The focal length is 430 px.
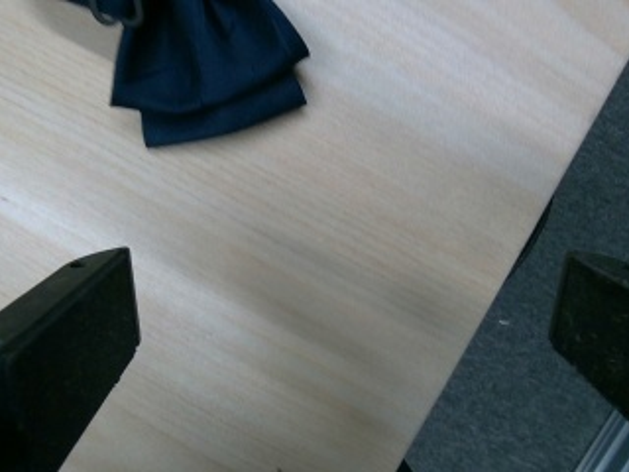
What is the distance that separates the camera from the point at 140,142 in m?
0.129

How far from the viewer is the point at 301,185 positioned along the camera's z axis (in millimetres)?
129

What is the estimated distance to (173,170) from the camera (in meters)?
0.129

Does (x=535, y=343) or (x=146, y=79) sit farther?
(x=535, y=343)

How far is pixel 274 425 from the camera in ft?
0.437

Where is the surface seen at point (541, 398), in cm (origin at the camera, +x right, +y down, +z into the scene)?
(42.3, 30.3, 80.2)

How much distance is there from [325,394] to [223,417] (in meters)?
0.033

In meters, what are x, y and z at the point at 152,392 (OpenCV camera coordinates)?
(-0.051, 0.049, 0.133)

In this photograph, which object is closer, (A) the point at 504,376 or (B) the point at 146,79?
(B) the point at 146,79

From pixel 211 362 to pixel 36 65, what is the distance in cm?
10.5

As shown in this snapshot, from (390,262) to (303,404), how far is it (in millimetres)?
52

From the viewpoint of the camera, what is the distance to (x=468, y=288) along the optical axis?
13.1 cm

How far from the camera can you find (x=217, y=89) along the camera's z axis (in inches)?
4.79

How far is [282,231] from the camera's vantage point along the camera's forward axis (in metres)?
0.130

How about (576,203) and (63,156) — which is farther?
(576,203)

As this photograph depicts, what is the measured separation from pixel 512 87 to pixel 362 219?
2.34 inches

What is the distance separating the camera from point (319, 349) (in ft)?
0.433

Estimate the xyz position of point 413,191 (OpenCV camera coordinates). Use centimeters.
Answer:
(3.0, -1.3, 12.9)

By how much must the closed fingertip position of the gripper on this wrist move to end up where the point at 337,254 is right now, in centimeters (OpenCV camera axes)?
(0.0, -0.1, 1.8)

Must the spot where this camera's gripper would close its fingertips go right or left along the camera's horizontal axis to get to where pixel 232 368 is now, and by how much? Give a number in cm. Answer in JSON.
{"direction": "left", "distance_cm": 3.2}

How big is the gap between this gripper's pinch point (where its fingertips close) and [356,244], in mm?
19

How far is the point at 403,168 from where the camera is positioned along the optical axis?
12.9 centimetres

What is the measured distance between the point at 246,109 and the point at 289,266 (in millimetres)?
48

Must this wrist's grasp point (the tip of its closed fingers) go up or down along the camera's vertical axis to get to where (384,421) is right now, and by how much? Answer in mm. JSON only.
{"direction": "down", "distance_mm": 51}
